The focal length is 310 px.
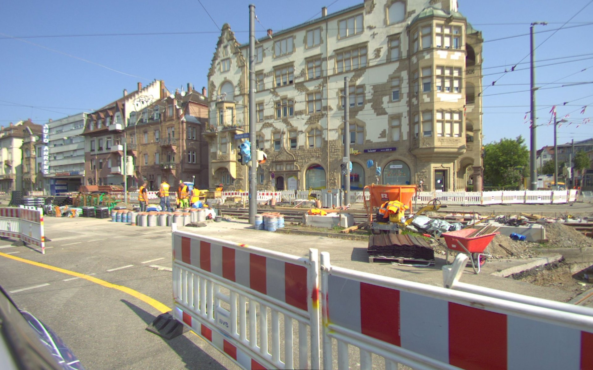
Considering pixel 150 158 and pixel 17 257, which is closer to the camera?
pixel 17 257

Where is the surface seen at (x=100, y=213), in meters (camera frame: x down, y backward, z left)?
(1.45, -15.64, 9.71)

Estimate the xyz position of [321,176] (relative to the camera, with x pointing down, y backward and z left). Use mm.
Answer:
(-819, -33003, -3114)

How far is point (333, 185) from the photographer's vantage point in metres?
31.4

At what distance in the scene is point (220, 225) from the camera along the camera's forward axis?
516 inches

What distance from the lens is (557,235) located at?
7328 mm

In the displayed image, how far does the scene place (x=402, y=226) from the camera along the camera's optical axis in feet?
26.9

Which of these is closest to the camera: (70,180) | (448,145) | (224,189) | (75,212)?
(75,212)

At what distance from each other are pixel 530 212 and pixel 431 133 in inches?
352

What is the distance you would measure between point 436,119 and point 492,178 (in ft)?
125

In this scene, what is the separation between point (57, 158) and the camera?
67.5m

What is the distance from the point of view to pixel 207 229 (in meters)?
12.0

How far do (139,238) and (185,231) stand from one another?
1708 millimetres

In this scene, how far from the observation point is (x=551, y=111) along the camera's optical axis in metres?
16.0

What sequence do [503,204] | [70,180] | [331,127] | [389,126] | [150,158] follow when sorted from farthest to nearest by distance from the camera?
[70,180] → [150,158] → [331,127] → [389,126] → [503,204]

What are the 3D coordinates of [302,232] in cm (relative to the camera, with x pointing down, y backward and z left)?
(154, -1006, -35)

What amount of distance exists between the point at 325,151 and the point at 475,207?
1440 cm

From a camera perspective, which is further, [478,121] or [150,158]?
[150,158]

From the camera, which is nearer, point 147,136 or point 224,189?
point 224,189

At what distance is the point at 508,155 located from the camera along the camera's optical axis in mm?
51222

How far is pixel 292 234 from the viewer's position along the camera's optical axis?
390 inches

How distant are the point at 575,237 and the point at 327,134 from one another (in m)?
25.6

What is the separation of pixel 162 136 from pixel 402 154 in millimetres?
35312
